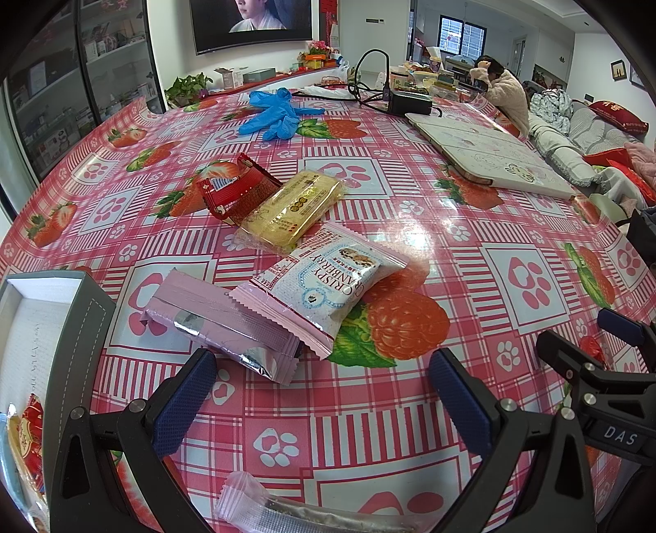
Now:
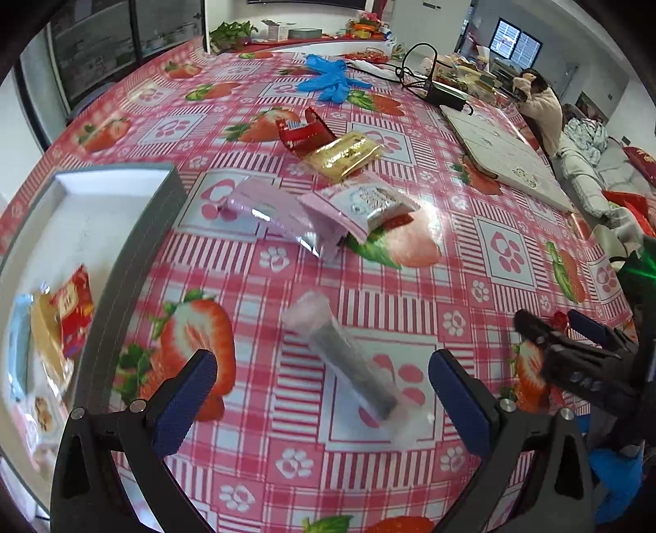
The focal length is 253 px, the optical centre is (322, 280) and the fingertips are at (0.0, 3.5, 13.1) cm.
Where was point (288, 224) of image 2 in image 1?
[220, 338]
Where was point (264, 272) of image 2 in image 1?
[206, 408]
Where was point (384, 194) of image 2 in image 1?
[353, 258]
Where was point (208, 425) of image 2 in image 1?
out of view
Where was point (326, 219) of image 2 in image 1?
[269, 323]
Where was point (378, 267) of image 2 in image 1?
[361, 373]
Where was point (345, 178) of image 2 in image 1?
[298, 242]
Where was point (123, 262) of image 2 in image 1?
[53, 397]
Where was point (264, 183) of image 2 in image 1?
[193, 274]
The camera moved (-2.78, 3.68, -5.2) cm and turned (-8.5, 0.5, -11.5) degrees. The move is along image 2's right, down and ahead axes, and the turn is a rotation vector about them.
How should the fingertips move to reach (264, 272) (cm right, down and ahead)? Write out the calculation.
Match in image 1: (206, 408)
Lens distortion: too large to triangulate
Depth by eye ≈ 15.5 cm
Right of the camera = (x − centre x) × depth ÷ focal length = (264 − 322) × 15.5 ÷ 253 = -3.6 cm
Down from the camera = (y − centre y) × depth ÷ focal length = (272 − 280) × 15.5 ÷ 253 = -0.5 cm
Offset = (right, down, depth) − fingertips = (-3.6, -0.5, 15.5) − (0.0, 3.5, 13.1) = (-3.6, -4.0, 2.4) cm
If I closed now, would that point be between the fingertips? no
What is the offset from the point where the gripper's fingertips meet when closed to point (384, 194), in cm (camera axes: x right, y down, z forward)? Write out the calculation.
Match in image 1: (353, 258)
Lens distortion: too large to triangulate
Depth by eye ≈ 17.3 cm
Right of the camera ≈ 4.6 cm
Down from the camera ≈ -6.3 cm
Offset = (right, down, depth) − fingertips = (4.6, -6.3, 17.3) − (0.0, 3.5, 13.1) = (4.6, -9.8, 4.2) cm
If I closed now, would that point be between the fingertips? no
